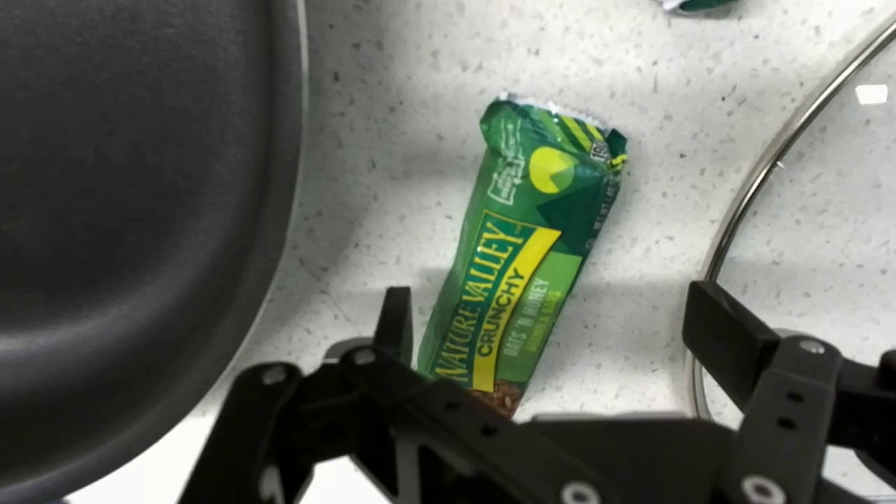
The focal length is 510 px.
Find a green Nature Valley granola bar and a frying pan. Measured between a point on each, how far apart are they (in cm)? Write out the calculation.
Green Nature Valley granola bar: at (546, 190), depth ≈ 14.9 cm
Frying pan: at (150, 85), depth ≈ 14.9 cm
Difference across the image ≈ 11.9 cm
Depth difference = 14.9 − 14.9 = 0.0 cm
Total distance = √(difference across the image² + depth difference²) = √(11.9² + 0.0²) = 11.9 cm
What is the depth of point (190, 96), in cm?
15.0
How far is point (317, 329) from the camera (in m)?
0.195
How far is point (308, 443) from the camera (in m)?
0.104
